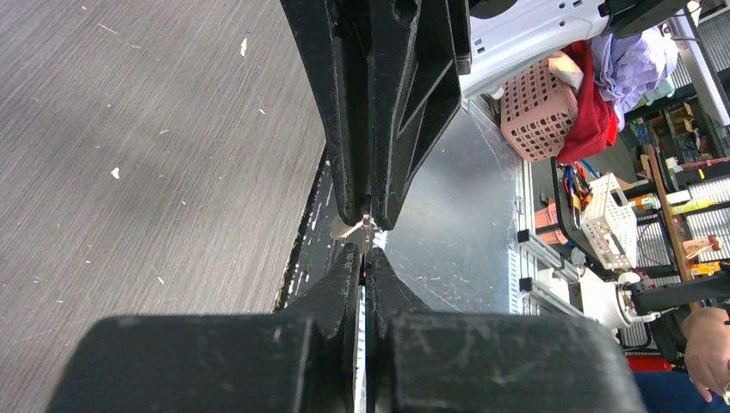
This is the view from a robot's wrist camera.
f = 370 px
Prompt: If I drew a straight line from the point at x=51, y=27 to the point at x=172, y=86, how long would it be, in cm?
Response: 10.5 cm

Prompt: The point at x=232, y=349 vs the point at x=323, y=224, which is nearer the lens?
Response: the point at x=232, y=349

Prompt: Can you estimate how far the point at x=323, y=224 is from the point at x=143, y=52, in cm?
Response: 27.1 cm

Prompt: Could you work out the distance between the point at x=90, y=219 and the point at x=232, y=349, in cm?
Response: 35.7 cm

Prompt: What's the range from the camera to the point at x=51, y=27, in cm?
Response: 33.5 cm

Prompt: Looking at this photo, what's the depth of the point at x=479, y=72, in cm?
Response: 43.4 cm

